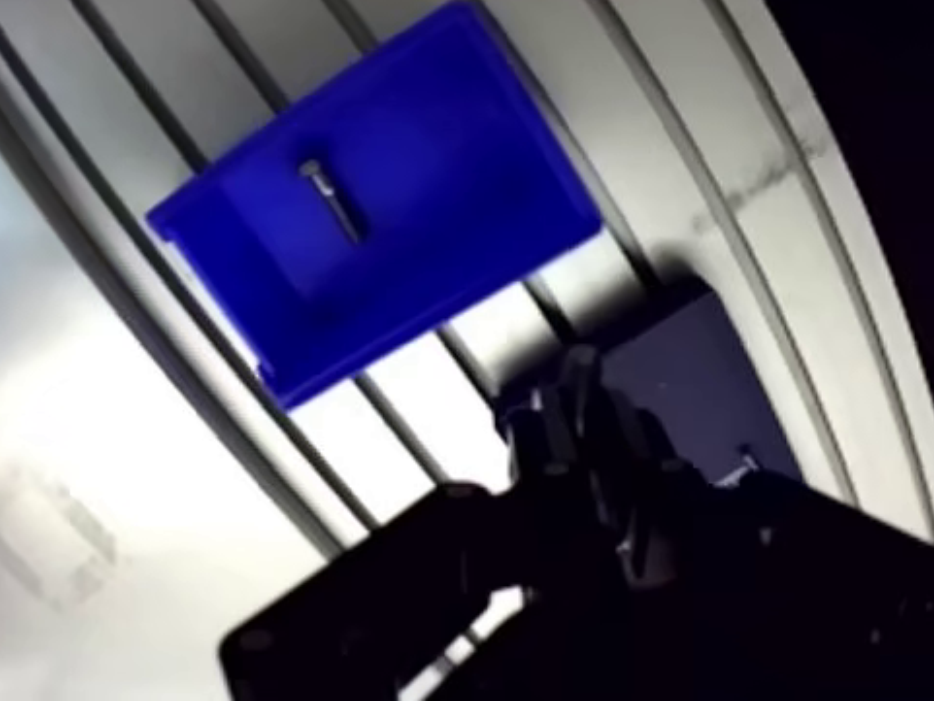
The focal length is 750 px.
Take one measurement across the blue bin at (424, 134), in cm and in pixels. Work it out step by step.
Real span ≈ 10.2 cm
Edges: (301, 99), (443, 322)
Span in pixels = sqrt((443 - 301)^2 + (322 - 99)^2) = 264 px
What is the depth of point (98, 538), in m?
0.407
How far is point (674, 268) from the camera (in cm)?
36.0
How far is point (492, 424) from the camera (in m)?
0.372
